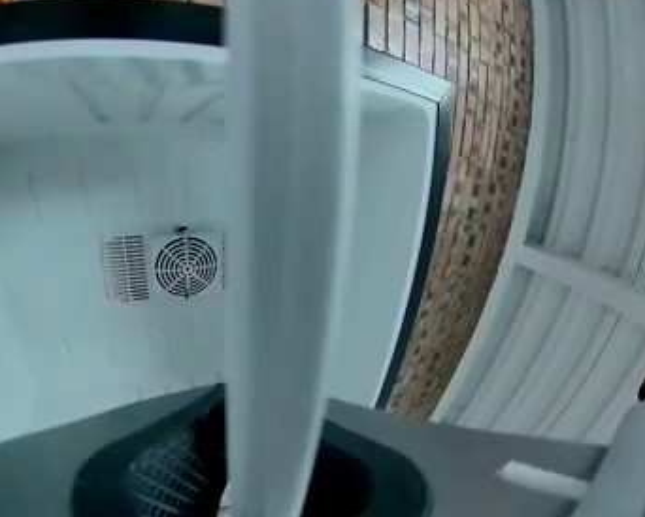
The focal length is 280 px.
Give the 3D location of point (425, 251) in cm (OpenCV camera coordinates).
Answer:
(8.6, -0.5, 24.2)

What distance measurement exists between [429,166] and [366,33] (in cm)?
50.2

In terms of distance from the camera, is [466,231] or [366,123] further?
[466,231]

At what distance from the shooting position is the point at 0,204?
171 millimetres

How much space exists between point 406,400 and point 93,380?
136.9cm

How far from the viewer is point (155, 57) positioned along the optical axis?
9.5 centimetres

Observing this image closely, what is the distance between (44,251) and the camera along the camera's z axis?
0.216 meters

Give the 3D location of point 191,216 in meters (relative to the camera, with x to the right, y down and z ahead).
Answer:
(-0.153, -0.051, 0.309)

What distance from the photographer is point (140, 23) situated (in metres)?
0.084

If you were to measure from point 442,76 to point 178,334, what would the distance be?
0.860 meters

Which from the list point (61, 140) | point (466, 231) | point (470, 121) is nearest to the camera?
point (61, 140)

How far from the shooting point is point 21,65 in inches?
2.45

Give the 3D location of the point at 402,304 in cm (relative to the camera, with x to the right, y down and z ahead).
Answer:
(6.8, 3.9, 24.8)

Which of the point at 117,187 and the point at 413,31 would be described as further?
the point at 413,31

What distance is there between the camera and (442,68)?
681 millimetres

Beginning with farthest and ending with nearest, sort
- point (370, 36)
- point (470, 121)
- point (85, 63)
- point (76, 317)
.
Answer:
point (470, 121), point (370, 36), point (76, 317), point (85, 63)

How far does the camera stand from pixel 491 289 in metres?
1.385

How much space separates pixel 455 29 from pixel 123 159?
90.9 cm

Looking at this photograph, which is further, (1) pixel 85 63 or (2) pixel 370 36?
(2) pixel 370 36

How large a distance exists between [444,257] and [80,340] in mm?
1017

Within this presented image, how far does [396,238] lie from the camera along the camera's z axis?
23.8 centimetres

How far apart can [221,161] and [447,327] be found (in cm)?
120.8

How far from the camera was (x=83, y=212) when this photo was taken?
9.16 inches
